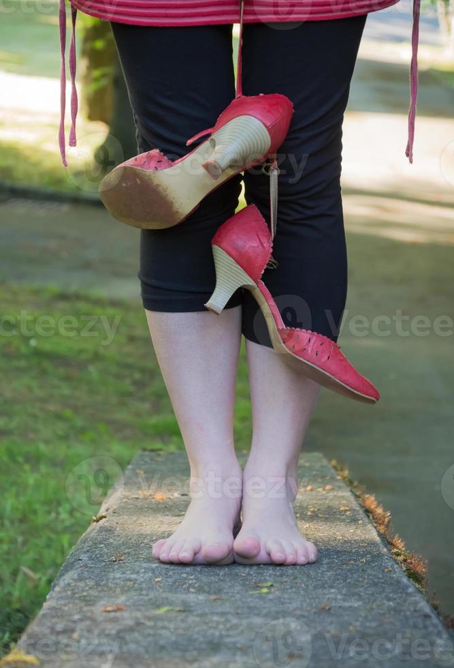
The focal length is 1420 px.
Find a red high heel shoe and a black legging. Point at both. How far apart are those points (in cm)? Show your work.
Red high heel shoe: pixel (293, 342), depth ≈ 154.9 cm
Black legging: pixel (305, 159), depth ≈ 157.3 cm
Offset across the image ≈ 20.3 cm
Depth offset = 157.3 - 154.9 = 2.4 cm
Straight-line distance = √(offset across the image² + depth offset²) = √(20.3² + 2.4²) = 20.4 cm
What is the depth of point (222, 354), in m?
1.60
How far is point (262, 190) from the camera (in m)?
1.59
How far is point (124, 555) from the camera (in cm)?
160.2
